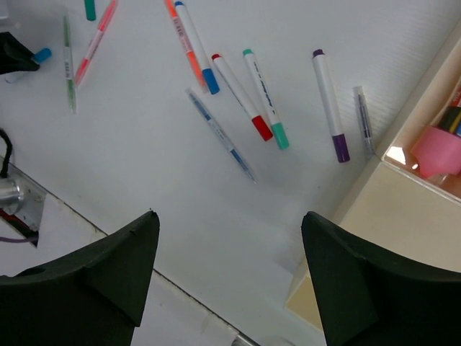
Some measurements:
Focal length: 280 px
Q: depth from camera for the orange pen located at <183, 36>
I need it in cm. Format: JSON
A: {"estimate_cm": 35.7}
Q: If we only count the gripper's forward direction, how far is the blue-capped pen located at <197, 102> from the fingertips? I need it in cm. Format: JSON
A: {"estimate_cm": 23.0}
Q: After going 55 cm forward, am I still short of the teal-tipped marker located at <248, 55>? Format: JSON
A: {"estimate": false}
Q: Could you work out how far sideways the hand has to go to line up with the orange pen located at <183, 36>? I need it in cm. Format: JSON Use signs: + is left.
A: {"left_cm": 6.1}
